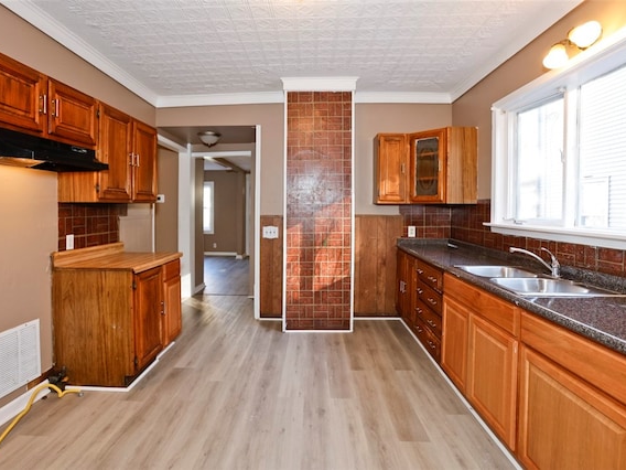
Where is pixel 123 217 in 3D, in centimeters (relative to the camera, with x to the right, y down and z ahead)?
(-195, -18, 347)

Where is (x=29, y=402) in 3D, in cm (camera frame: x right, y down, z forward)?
(-184, 108, 217)

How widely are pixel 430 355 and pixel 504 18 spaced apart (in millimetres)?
2638

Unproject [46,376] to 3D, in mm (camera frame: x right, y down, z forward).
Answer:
(-1885, 1002, 2370)

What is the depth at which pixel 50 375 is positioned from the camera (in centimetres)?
239

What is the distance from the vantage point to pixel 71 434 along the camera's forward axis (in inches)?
77.1

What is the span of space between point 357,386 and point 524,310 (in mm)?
1354

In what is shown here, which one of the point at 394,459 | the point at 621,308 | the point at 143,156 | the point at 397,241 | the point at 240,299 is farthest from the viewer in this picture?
the point at 240,299

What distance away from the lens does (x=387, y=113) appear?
13.1 feet

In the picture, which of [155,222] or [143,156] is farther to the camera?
[155,222]

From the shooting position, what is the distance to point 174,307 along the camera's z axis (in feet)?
10.3

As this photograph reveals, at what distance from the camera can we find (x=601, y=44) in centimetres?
194

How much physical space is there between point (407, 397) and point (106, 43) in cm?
353

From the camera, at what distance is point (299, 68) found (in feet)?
10.7

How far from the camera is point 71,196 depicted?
253 centimetres

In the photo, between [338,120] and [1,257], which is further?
[338,120]

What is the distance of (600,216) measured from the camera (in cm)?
213

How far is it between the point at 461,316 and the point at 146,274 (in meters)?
2.30

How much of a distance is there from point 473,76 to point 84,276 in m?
3.81

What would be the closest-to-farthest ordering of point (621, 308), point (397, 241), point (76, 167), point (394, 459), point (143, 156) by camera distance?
point (621, 308) → point (394, 459) → point (76, 167) → point (143, 156) → point (397, 241)

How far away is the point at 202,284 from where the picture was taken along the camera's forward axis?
5559 millimetres

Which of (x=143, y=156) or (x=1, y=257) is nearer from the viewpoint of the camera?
(x=1, y=257)

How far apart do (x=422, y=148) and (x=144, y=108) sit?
304cm
